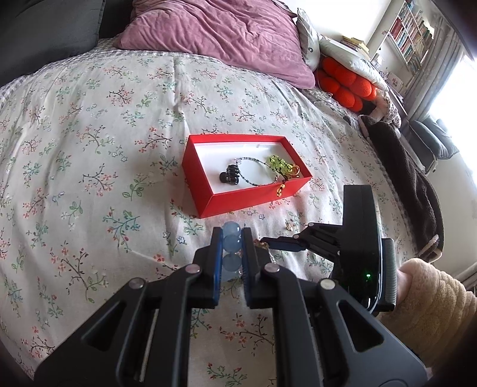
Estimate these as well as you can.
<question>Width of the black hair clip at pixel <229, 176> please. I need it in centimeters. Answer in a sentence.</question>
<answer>The black hair clip at pixel <229, 176> is roughly 2.4 cm across.</answer>
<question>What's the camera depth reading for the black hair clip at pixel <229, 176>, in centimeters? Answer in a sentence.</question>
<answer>From the viewpoint of this photo, the black hair clip at pixel <229, 176> is 21.7 cm away.</answer>
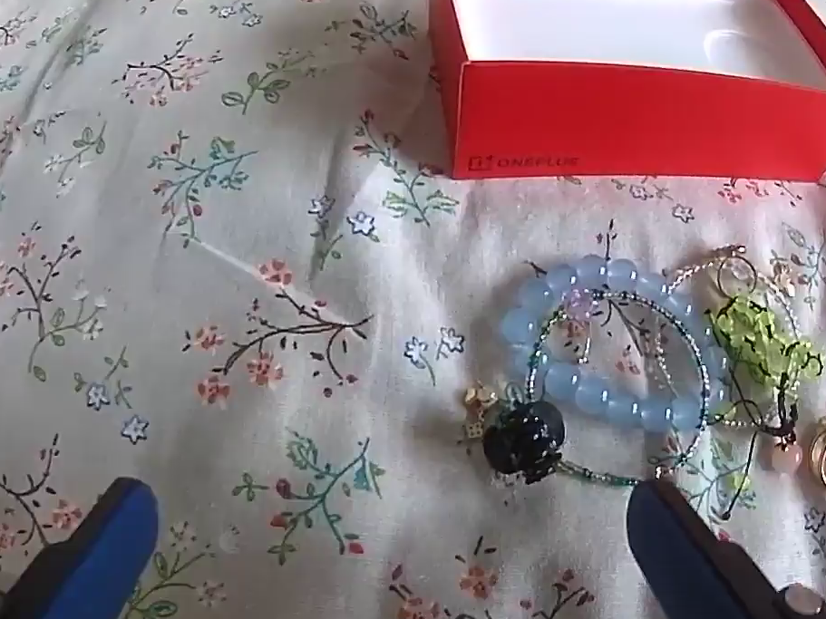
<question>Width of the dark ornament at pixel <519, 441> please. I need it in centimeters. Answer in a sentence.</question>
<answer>The dark ornament at pixel <519, 441> is roughly 2.3 cm across.</answer>
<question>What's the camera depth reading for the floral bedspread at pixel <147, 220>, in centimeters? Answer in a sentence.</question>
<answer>From the viewpoint of this photo, the floral bedspread at pixel <147, 220> is 19.5 cm away.</answer>
